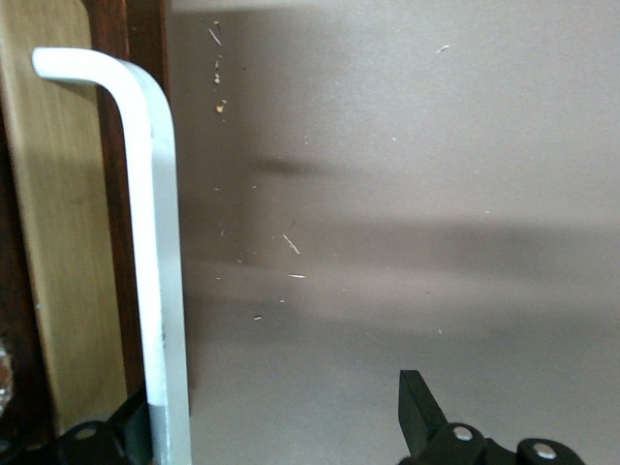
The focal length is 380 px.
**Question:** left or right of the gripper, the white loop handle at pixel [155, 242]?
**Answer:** left

